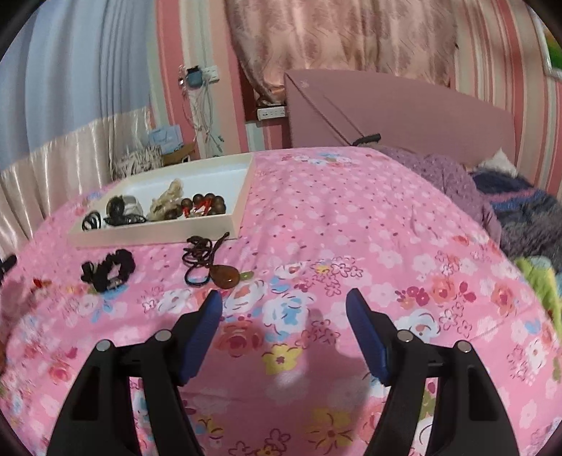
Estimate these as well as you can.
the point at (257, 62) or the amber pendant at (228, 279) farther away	The point at (257, 62)
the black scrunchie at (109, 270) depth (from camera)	21.7 cm
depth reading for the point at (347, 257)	20.8 cm
